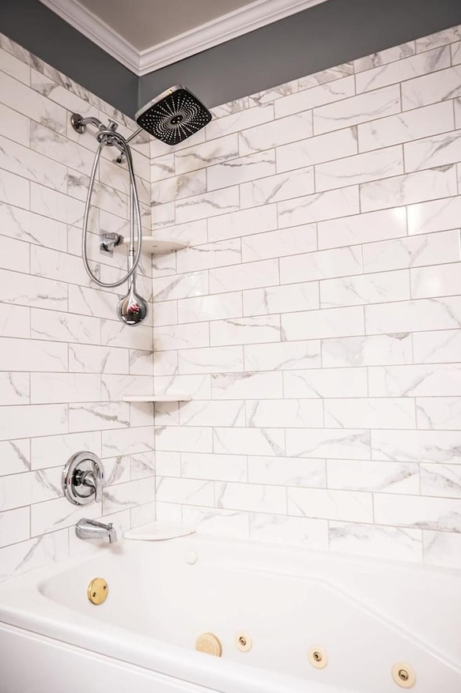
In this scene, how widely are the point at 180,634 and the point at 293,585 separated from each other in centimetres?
48

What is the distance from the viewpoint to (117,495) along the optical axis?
208 centimetres

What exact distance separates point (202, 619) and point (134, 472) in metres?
0.64

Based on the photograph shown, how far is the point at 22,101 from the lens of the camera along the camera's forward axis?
70.8 inches

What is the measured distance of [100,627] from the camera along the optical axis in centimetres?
128

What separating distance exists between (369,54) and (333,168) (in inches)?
16.7

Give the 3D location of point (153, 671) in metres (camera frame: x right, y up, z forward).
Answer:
(-0.18, -0.74, 1.16)

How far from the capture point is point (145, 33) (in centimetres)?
220

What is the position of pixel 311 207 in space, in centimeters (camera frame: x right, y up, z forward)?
(31, 53, 198)

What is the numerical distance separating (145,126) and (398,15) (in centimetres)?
99

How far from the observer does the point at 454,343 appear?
1697 mm

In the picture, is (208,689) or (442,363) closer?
(208,689)

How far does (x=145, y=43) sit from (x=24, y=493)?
1.93m

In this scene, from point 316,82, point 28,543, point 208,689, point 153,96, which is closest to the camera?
point 208,689

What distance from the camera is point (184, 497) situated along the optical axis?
221 centimetres

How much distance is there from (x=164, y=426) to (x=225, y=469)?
0.36 metres

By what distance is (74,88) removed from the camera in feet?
6.63

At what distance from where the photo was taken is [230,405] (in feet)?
6.93

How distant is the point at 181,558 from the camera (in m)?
1.99

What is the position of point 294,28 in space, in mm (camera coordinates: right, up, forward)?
(254, 1265, 2070)

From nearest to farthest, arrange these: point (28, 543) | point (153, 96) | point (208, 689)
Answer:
1. point (208, 689)
2. point (28, 543)
3. point (153, 96)

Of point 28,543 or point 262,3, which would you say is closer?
point 28,543
